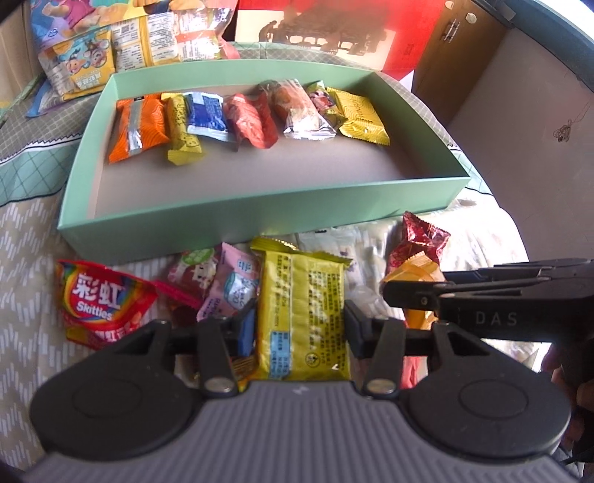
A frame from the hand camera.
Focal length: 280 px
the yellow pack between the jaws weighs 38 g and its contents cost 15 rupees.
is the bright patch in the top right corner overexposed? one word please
yes
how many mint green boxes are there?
just one
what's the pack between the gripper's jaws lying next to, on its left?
it's next to a pinkish-purple wrapper.
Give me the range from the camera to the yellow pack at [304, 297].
5.8 inches
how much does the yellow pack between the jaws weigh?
38 g
